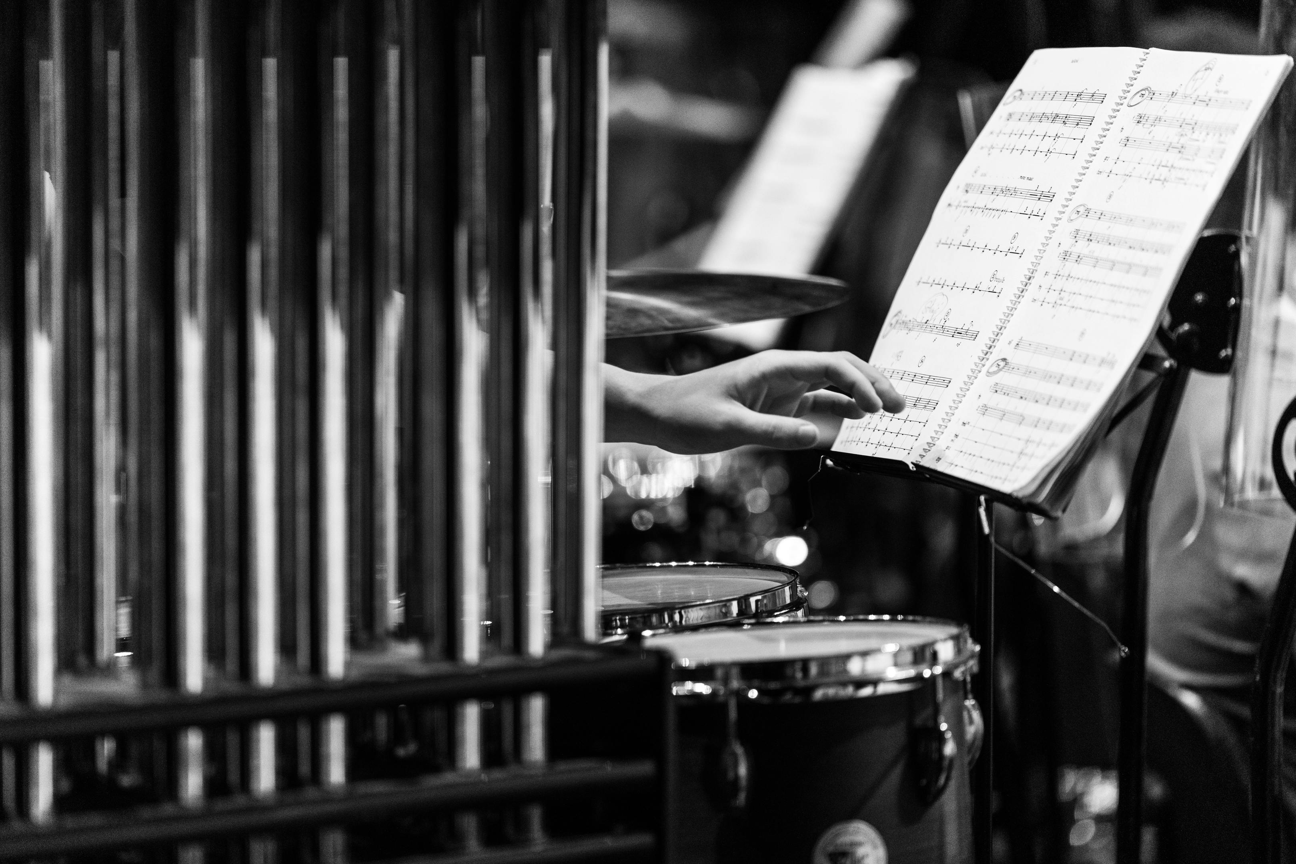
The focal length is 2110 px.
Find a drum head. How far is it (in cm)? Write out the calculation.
Location: (817, 656)
Endpoints: (645, 645), (977, 648)
Span in pixels = √((977 − 645)² + (648 − 645)²) = 332 px
True span ≈ 24.0 cm
Distance from the camera = focal length × true span / span in pixels = 2110 × 24.0 / 332 = 152.5 cm
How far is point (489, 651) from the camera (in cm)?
131.2
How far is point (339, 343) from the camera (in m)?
1.272
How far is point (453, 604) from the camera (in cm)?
128.8
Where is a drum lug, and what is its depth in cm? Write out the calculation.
Location: (933, 749)
Endpoints: (931, 805), (937, 675)
Span in pixels = √((937 − 931)² + (805 − 675)²) = 130 px
True span ≈ 9.4 cm
Distance from the camera = focal length × true span / span in pixels = 2110 × 9.4 / 130 = 152.6 cm
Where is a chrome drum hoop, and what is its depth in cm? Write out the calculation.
Location: (832, 667)
Endpoints: (672, 685), (980, 652)
Span in pixels = √((980 − 672)² + (685 − 652)²) = 310 px
True span ≈ 22.0 cm
Distance from the camera = focal length × true span / span in pixels = 2110 × 22.0 / 310 = 149.7 cm
